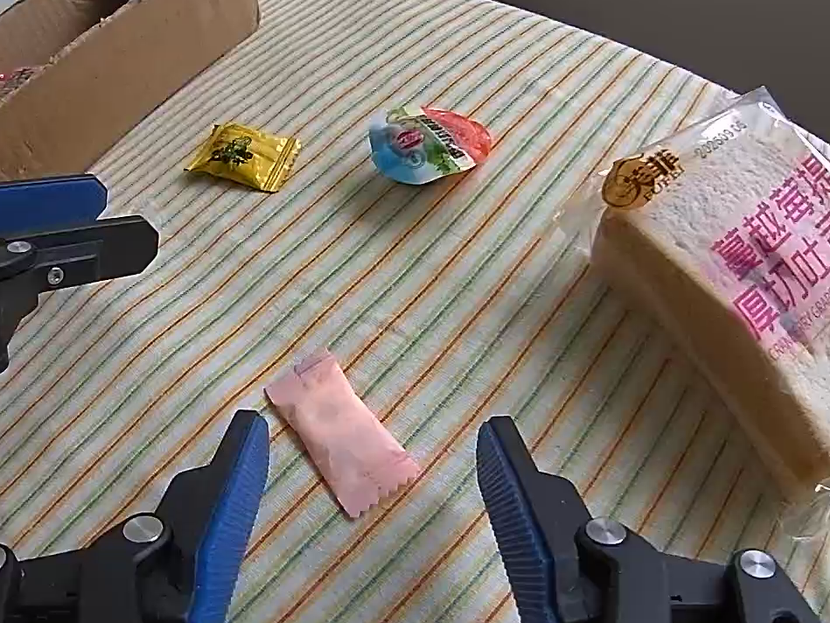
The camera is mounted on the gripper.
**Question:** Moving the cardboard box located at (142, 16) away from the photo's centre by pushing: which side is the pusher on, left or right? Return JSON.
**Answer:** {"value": "right"}

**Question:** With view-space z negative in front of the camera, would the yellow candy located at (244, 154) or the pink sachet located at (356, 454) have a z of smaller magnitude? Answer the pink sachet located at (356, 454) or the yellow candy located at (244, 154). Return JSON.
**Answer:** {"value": "the pink sachet"}

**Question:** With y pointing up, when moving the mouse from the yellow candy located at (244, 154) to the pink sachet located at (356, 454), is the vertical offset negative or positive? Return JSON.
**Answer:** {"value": "negative"}

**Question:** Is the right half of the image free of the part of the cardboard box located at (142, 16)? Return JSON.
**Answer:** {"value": "yes"}

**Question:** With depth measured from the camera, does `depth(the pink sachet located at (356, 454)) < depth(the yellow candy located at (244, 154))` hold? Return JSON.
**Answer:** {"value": "yes"}

